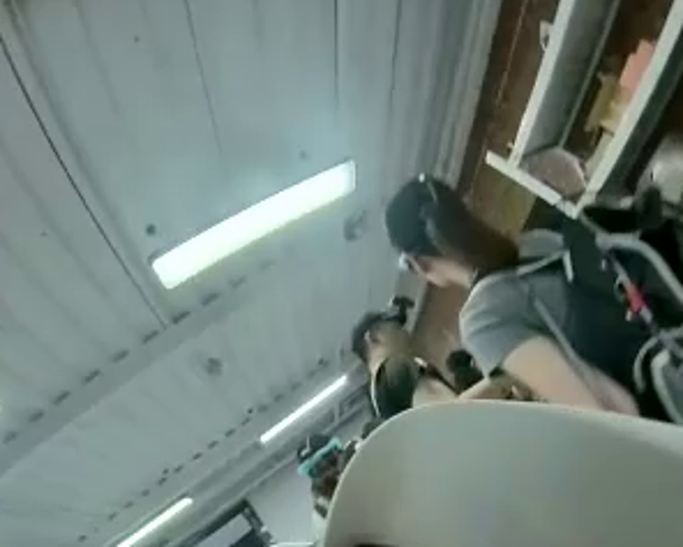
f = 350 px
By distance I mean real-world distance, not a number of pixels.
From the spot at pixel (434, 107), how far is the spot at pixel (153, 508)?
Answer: 4.96 metres
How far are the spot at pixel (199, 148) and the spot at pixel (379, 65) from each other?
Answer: 1.27 metres
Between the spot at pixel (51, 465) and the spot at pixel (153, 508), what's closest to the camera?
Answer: Going with the spot at pixel (51, 465).
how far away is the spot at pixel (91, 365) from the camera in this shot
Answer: The depth is 2.02 metres.
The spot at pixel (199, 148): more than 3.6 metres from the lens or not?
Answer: no
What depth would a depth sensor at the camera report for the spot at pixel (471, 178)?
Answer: About 2.92 metres.
